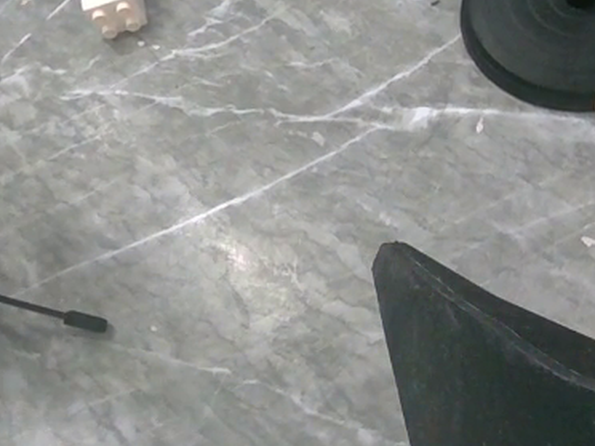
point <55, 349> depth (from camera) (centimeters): 36.9
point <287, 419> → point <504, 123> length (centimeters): 18.9
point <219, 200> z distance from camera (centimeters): 38.5
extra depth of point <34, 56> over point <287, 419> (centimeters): 8.7
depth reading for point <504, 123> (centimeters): 37.9
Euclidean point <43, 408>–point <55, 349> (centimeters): 3.1
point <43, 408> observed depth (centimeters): 35.9
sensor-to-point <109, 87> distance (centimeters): 41.7
